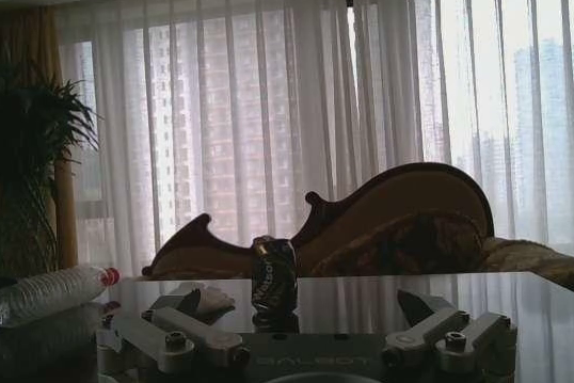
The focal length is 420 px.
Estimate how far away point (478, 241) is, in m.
1.641
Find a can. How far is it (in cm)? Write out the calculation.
Location: (275, 274)
Edges: (274, 239), (274, 314)
Size in pixels = 314 - 239 = 75 px
Physical size: about 9.5 cm
Distance = focal length * physical size / size in pixels = 420 * 9.5 / 75 = 53.2 cm
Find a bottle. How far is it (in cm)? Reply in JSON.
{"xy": [46, 294], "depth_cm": 58.0}
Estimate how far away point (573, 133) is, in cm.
236.3
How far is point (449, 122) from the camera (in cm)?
248.8
